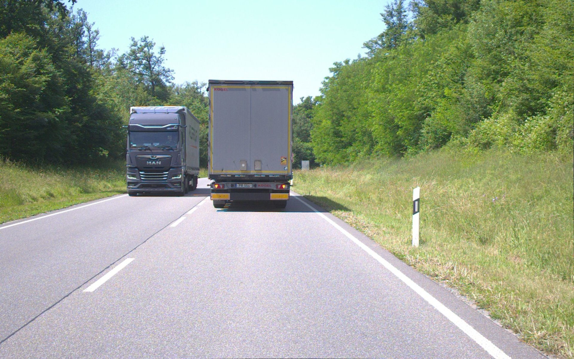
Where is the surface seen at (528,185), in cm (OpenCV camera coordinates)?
(684, 26, 2878)

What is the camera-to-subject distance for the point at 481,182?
110ft

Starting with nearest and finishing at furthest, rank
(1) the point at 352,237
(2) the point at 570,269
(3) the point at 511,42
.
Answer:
(2) the point at 570,269 → (1) the point at 352,237 → (3) the point at 511,42

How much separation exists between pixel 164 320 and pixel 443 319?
2736mm

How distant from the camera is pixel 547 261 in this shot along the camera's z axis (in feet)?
48.4

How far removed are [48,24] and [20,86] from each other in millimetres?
11278

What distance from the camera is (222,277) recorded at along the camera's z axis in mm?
13465

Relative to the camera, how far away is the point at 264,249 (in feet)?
58.2

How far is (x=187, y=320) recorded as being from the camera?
983cm

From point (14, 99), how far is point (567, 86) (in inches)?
1296

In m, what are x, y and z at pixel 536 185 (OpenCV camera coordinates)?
(7.00, 0.27, 28.51)

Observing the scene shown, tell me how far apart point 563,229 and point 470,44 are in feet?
129

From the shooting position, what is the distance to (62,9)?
73.3 metres

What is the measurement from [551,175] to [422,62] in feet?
121

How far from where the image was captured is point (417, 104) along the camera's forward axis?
191 feet

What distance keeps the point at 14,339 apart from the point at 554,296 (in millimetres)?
6324

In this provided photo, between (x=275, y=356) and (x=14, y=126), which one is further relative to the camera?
(x=14, y=126)

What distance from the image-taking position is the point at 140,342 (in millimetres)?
8615

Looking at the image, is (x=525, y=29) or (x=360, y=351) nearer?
(x=360, y=351)

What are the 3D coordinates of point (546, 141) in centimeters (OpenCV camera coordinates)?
(859, -112, 3365)

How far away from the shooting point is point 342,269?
14606mm

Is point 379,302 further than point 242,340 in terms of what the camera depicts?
Yes

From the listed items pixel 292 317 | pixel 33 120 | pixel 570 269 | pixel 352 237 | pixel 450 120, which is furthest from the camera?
pixel 33 120
